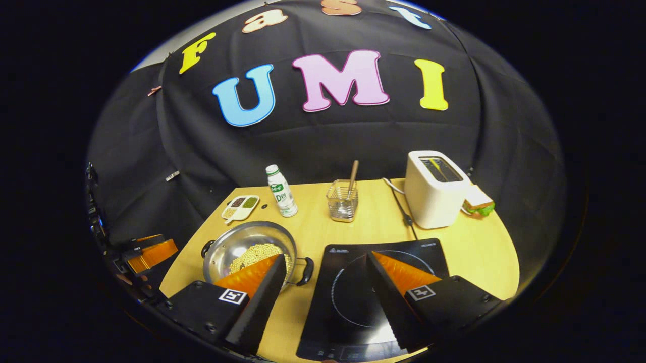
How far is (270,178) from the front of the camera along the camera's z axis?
47.6cm

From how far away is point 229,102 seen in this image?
1.984 ft

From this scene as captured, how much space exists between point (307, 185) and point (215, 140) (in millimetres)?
608

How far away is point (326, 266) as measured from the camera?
308 mm

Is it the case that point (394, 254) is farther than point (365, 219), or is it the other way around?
point (365, 219)

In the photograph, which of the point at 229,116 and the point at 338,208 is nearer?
the point at 338,208

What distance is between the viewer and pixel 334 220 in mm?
493

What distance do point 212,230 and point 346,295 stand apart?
58.1 centimetres

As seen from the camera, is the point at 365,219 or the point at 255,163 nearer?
the point at 365,219

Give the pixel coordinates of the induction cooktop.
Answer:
[375, 292]

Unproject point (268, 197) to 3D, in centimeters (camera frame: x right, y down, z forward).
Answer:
(-24.8, 5.8, 69.1)

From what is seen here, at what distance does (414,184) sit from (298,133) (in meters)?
0.56

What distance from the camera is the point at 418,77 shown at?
0.47 m

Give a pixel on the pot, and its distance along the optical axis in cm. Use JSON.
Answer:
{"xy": [250, 251], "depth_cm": 40.0}

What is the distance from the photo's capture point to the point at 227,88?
55.9 cm

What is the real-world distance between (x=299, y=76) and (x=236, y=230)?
0.72 m

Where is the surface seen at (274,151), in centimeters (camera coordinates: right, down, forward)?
(-25.3, -20.0, 78.2)

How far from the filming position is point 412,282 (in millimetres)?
75

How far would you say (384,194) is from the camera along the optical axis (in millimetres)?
564
